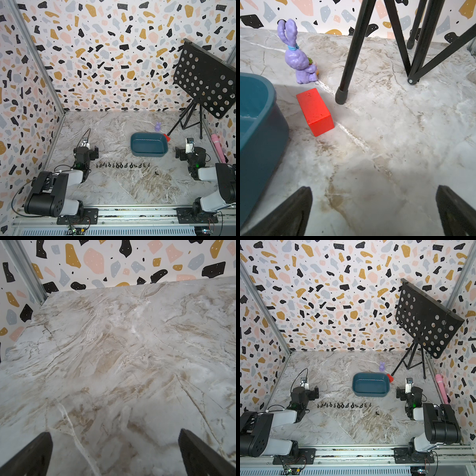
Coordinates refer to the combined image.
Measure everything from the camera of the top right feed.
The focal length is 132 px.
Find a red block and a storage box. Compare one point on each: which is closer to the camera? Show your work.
Red block: at (315, 110), depth ≈ 17.0 cm
Storage box: at (250, 153), depth ≈ 10.7 cm
Compare the depths: 10.7 < 17.0
Answer: storage box
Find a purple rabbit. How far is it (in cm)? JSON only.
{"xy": [299, 59], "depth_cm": 20.7}
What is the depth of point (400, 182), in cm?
15.0
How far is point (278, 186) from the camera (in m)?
0.141
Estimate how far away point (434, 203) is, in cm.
14.0
